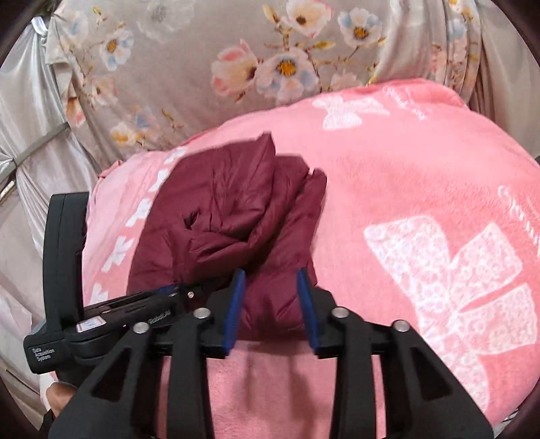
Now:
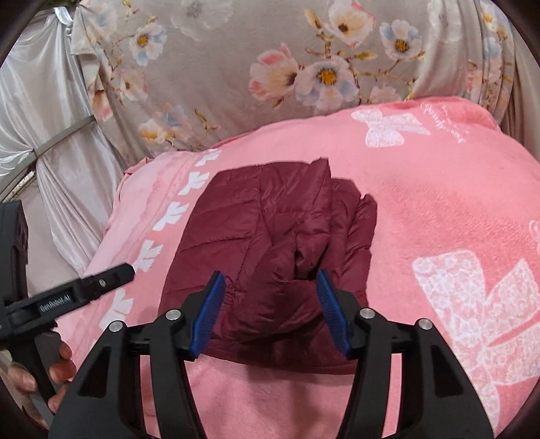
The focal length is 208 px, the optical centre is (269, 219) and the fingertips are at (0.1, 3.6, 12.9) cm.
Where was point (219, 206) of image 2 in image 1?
[177, 191]
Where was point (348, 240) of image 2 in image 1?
[291, 210]
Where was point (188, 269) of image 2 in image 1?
[150, 254]
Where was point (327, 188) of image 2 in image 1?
[269, 163]
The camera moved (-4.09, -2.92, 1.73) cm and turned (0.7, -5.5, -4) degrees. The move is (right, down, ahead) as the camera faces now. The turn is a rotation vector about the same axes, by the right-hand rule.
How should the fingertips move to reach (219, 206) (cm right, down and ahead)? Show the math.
Match in image 1: (177, 191)
Lens distortion: too large to triangulate
Estimated depth ≈ 27.8 cm
Right of the camera = (x − centre x) × depth / focal length = (219 − 269) × 27.8 / 208 = -6.7 cm
Down from the camera = (y − centre y) × depth / focal length = (206 − 219) × 27.8 / 208 = -1.7 cm
From the fingertips = (right, down, depth) − fingertips = (-6.7, -1.7, 27.8) − (0.1, 3.6, 12.9) = (-6.8, -5.3, 14.9) cm
Would closing now pinch that exact spot? no
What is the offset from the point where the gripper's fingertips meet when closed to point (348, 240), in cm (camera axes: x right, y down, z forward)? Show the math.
Match in image 1: (291, 210)
Lens distortion: too large to triangulate
Estimated depth ≈ 22.6 cm
Right of the camera ≈ 9.1 cm
Down from the camera ≈ 2.4 cm
From the fingertips = (right, down, depth) − fingertips = (9.1, 2.4, 22.6) − (0.1, 3.6, 12.9) = (9.0, -1.2, 9.7) cm
Would closing now pinch that exact spot? no
